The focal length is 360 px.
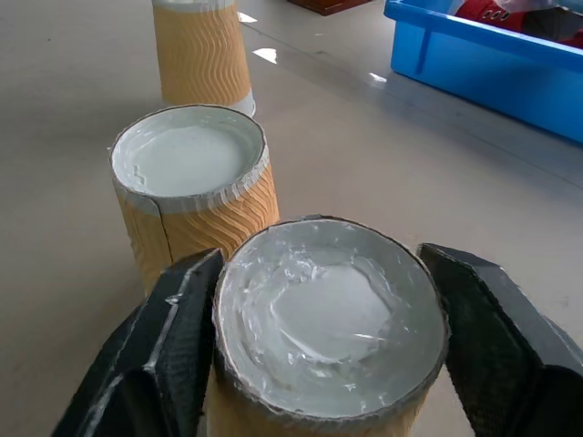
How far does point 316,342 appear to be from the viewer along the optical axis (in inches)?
3.02

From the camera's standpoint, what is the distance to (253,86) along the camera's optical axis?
12.37 inches

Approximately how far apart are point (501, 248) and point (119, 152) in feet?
0.659

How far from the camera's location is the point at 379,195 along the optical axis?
228 millimetres

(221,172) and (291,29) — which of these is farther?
(291,29)

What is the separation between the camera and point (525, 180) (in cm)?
24.3

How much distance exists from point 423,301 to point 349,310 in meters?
0.017

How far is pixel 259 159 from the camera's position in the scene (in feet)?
0.393

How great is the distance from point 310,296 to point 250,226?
4.5 centimetres

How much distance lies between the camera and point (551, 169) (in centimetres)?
25.2

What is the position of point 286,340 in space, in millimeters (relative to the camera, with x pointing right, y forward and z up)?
(0, 77, -26)

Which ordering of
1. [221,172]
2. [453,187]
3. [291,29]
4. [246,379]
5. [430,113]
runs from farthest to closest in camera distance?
[291,29]
[430,113]
[453,187]
[221,172]
[246,379]

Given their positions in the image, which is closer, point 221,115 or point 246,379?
point 246,379

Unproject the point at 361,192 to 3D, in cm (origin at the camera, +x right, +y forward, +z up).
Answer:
(4.8, 23.0, 1.7)

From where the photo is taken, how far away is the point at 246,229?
123 millimetres

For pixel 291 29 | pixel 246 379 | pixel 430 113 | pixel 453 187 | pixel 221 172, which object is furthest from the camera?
pixel 291 29

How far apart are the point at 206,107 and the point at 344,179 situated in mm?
124

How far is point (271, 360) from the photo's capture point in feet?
0.241

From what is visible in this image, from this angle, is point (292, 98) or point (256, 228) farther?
point (292, 98)

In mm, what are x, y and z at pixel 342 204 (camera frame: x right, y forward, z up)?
(34, 222, 9)

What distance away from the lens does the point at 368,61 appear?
0.355 metres

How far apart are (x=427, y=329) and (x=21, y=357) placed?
0.561ft

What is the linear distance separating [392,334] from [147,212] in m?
0.078
